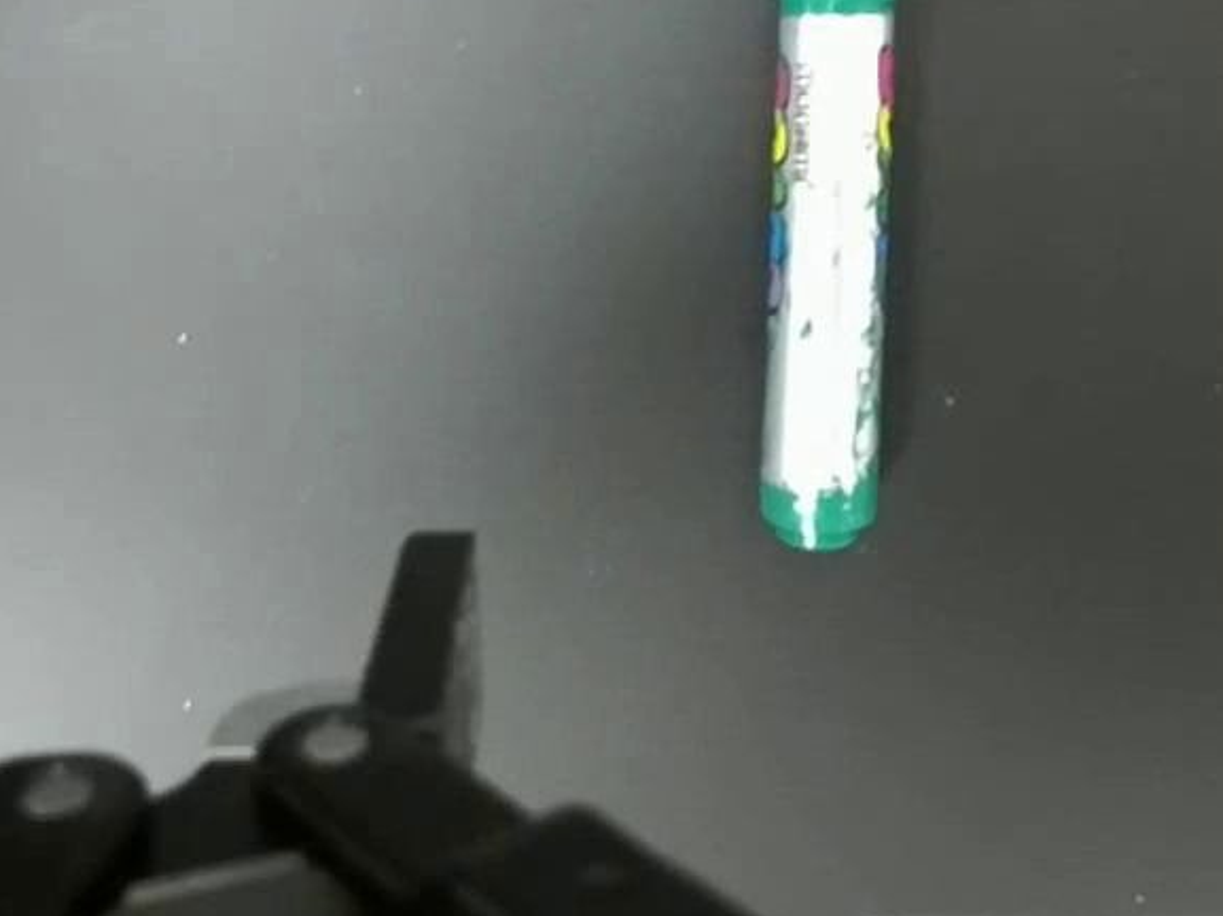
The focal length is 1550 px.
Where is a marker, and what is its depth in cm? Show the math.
Location: (829, 232)
Edges: (771, 159), (890, 164)
Span in the image = √((890 − 771)² + (164 − 159)²) = 119 px
Real span ≈ 1.8 cm
Depth = focal length × real span / span in the image = 1550 × 1.8 / 119 = 23.4 cm
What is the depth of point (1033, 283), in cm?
26.1
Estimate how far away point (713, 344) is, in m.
0.264
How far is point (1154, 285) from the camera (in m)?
0.261
